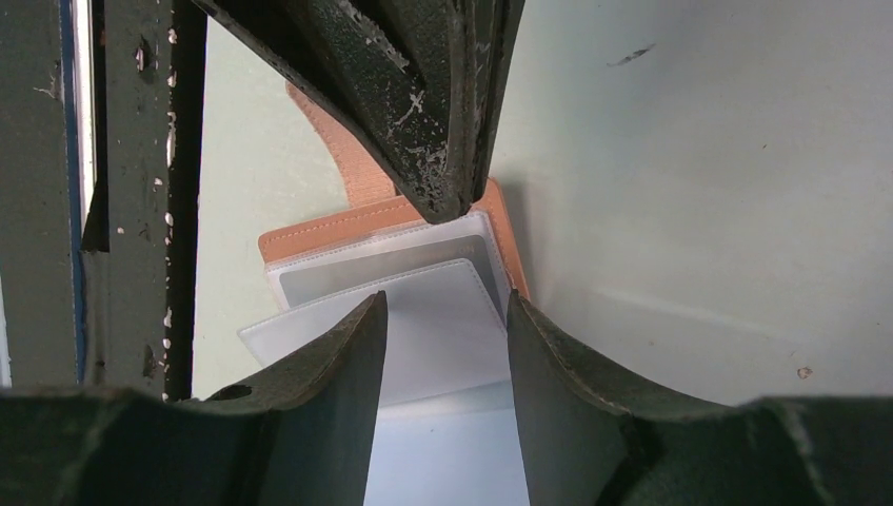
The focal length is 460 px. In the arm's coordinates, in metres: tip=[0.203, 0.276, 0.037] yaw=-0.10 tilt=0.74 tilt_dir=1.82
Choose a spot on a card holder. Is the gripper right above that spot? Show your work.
Card holder: pixel (448, 357)
Where the gripper would land: (453, 296)
Offset right in the image: about -0.003 m
Offset up in the image: about -0.024 m
Image right, in the arm's axes = (cos(yaw), sin(yaw)) = (cos(-0.10), sin(-0.10)) = (0.995, -0.100)
Image up, in the arm's axes = (-sin(yaw), cos(yaw)) = (0.100, 0.995)
Move = offset right * image right + offset up * image up = -0.003 * (0.995, -0.100) + (-0.024) * (0.100, 0.995) = (-0.005, -0.024) m
Goal = tip + move = (0.203, 0.276) + (-0.005, -0.024) = (0.198, 0.252) m
Distance to move = sqrt((-0.005)^2 + (-0.024)^2) = 0.025 m
Lined up (within 0.02 m)? 0.025 >= 0.02, so no
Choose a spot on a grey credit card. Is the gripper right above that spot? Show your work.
Grey credit card: pixel (311, 284)
Where the gripper would land: (453, 296)
Offset right in the image: about -0.061 m
Offset up in the image: about -0.002 m
Image right, in the arm's axes = (cos(yaw), sin(yaw)) = (cos(-0.10), sin(-0.10)) = (0.995, -0.100)
Image up, in the arm's axes = (-sin(yaw), cos(yaw)) = (0.100, 0.995)
Move = offset right * image right + offset up * image up = -0.061 * (0.995, -0.100) + (-0.002) * (0.100, 0.995) = (-0.061, 0.004) m
Goal = tip + move = (0.203, 0.276) + (-0.061, 0.004) = (0.142, 0.280) m
Distance to move = sqrt((-0.061)^2 + 0.004^2) = 0.061 m
Lined up (within 0.02 m)? 0.061 >= 0.02, so no
